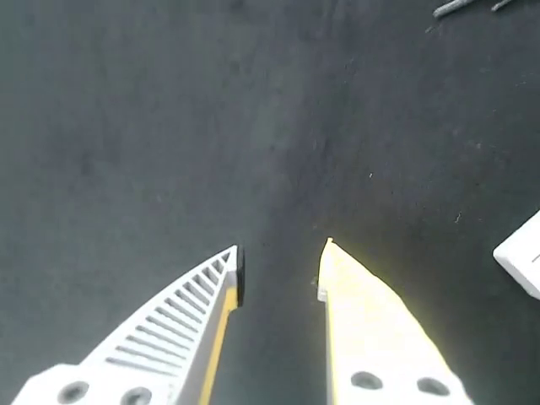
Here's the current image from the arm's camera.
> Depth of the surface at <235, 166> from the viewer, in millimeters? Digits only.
196
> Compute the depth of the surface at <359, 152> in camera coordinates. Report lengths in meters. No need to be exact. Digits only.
0.19
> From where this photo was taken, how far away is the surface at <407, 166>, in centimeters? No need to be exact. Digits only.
19
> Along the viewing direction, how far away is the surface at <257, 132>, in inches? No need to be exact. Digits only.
8
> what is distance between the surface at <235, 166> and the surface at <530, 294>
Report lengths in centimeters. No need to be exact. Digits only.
15
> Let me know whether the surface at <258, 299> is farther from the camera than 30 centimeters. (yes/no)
no
